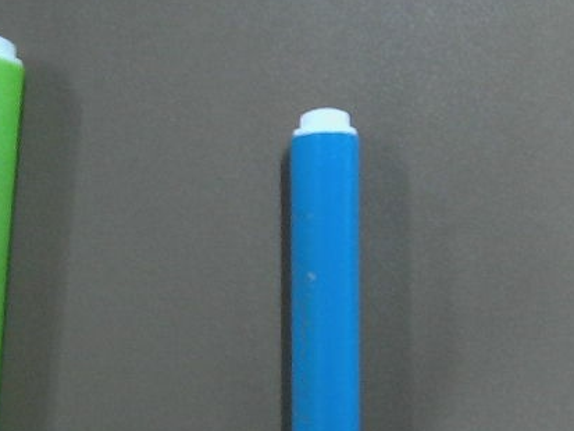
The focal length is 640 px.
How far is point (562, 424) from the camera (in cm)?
15.0
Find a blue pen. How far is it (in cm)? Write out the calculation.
Pixel: (327, 142)
Edge pixels: (293, 328), (358, 328)
Size in pixels = 358 - 293 = 65 px
Real size ~ 1.3 cm
Depth = focal length * real size / size in pixels = 640 * 1.3 / 65 = 12.8 cm
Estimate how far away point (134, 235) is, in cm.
15.1
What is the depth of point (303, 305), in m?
0.131
